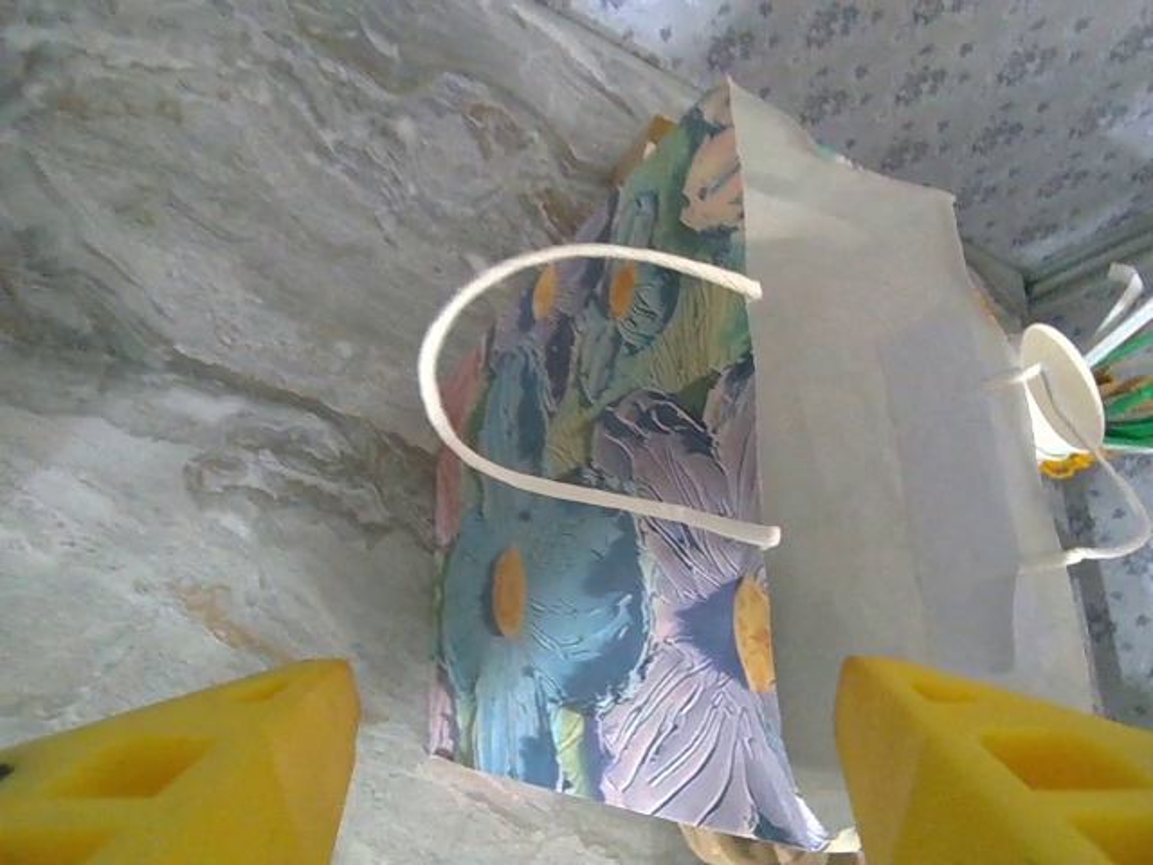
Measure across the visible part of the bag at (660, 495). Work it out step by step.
Physical span ≈ 28.0 cm
Endpoints: (438, 550), (1026, 405)
Apparent span = √((1026 − 438)² + (550 − 405)²) = 606 px
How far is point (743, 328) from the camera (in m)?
0.184
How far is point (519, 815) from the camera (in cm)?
38.1
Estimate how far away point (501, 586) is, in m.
0.300
